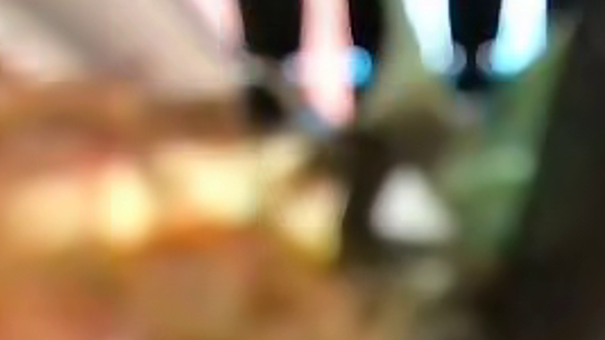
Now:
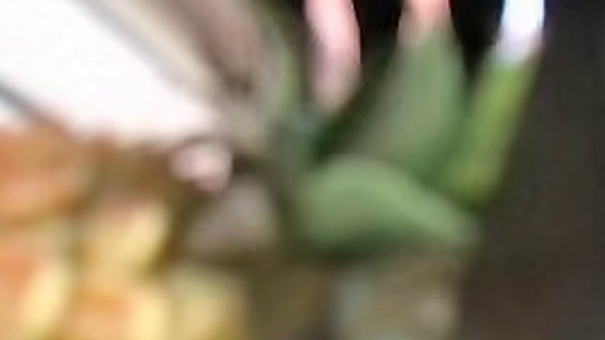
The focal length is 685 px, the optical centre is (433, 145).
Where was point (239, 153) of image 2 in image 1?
moved
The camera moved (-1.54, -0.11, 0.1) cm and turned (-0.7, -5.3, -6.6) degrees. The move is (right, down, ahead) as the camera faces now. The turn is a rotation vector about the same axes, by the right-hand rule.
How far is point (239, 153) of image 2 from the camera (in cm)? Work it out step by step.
In image 1: it moved, so can't triangulate
Depth ≈ 9.8 cm
